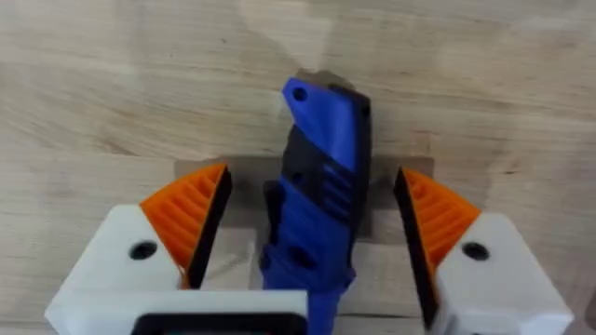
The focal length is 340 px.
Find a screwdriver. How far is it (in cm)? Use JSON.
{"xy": [321, 187], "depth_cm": 17.0}
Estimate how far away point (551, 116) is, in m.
0.198
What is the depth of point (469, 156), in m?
0.204
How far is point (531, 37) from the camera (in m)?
0.186
